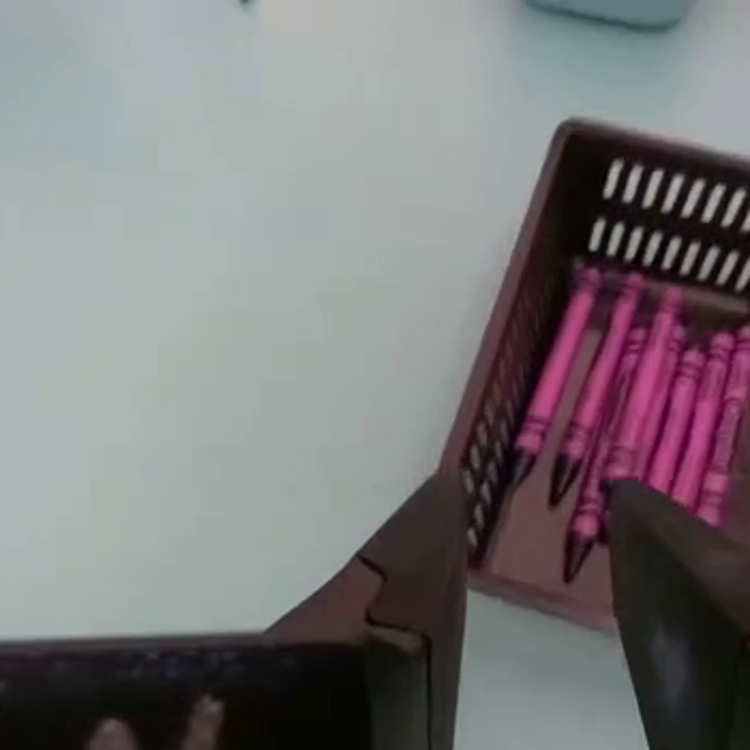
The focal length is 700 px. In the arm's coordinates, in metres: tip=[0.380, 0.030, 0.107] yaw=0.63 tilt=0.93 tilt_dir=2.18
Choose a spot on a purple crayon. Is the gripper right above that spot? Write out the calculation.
Purple crayon: at (583, 425)
Spot straight below the gripper: (502, 656)
Offset right in the image ~ 0.026 m
Offset up in the image ~ 0.065 m
Image right, in the arm's axes = (cos(yaw), sin(yaw)) = (cos(0.63), sin(0.63)) = (0.808, 0.589)
Image up, in the arm's axes = (-sin(yaw), cos(yaw)) = (-0.589, 0.808)
Move = offset right * image right + offset up * image up = 0.026 * (0.808, 0.589) + 0.065 * (-0.589, 0.808) = (-0.017, 0.068) m
Target = tip + move = (0.380, 0.030) + (-0.017, 0.068) = (0.363, 0.098) m
Distance to move = sqrt((-0.017)**2 + 0.068**2) = 0.070 m
Lined up (within 0.02 m)? 0.070 >= 0.02, so no
